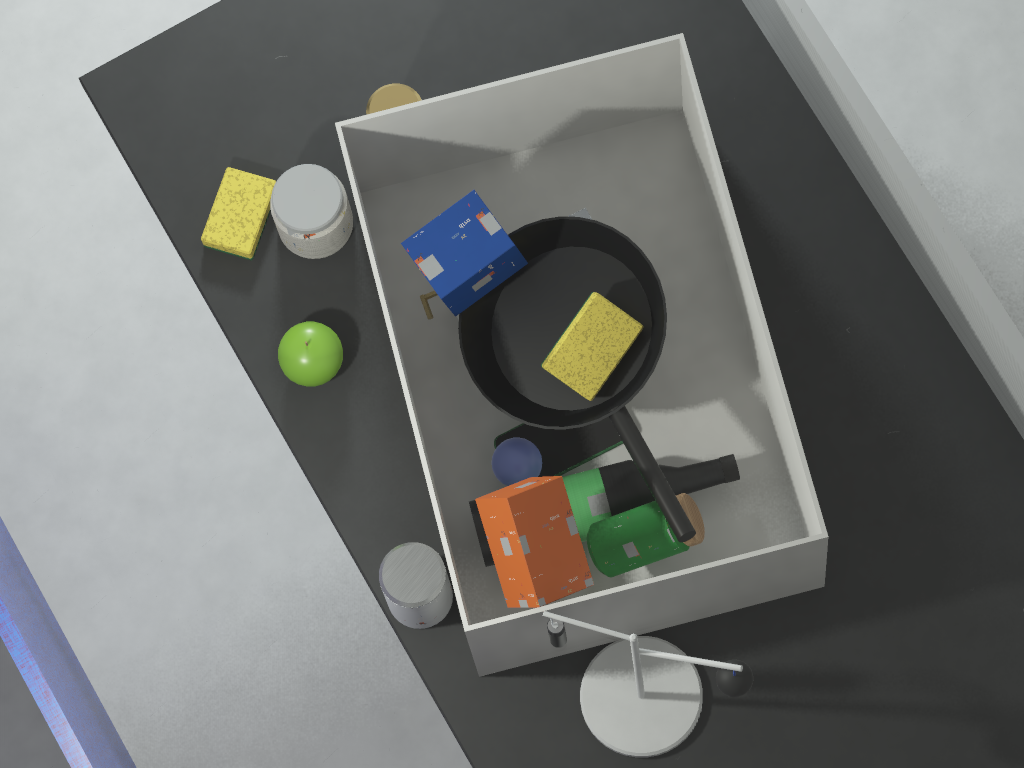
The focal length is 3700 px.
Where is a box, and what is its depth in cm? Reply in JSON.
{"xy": [464, 253], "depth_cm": 406.6}
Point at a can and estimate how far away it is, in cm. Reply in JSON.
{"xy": [416, 585], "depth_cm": 406.3}
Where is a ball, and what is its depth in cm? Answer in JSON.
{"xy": [516, 461], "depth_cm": 412.2}
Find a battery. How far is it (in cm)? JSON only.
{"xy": [557, 633], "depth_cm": 388.5}
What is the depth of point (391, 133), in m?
4.167
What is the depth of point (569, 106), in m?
4.225
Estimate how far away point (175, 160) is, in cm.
434.6
